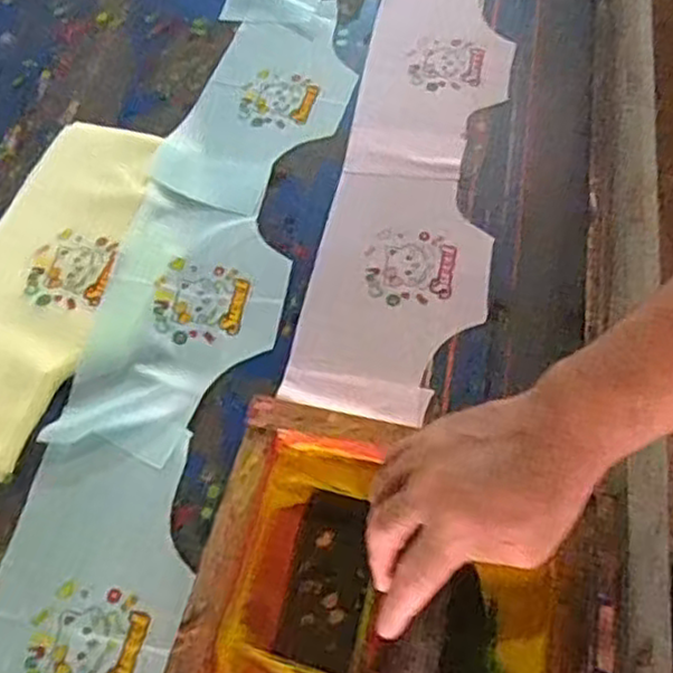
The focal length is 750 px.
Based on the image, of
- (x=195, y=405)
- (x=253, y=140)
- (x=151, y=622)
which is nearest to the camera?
(x=151, y=622)

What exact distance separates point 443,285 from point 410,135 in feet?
0.591

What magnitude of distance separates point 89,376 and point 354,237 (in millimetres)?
253

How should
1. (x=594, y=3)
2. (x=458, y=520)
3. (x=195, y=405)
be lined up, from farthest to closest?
(x=594, y=3) > (x=195, y=405) > (x=458, y=520)

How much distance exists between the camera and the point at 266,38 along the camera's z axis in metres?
0.815

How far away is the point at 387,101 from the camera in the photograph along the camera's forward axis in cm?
76.1

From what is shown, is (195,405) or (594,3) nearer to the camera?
(195,405)

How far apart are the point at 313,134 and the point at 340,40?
0.137 m

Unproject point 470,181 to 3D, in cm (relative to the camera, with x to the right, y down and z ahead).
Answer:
(13.1, -15.4, 70.7)

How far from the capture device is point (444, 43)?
791mm

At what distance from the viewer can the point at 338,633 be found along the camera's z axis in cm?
54.9

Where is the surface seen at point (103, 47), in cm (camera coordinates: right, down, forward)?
(-26.0, -33.1, 83.6)

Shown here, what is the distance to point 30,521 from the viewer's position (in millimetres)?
604

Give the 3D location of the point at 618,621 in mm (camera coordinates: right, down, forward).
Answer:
(197, 190, 535)

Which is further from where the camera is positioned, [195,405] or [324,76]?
[324,76]

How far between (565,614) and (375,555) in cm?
15.7

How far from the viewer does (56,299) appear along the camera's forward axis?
0.673m

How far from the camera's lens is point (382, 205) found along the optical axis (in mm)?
700

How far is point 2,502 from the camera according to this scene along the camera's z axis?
2.057 feet

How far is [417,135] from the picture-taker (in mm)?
737

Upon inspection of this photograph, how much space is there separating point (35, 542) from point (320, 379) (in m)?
0.238

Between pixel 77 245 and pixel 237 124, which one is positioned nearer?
pixel 77 245

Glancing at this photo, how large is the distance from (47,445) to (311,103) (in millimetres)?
410
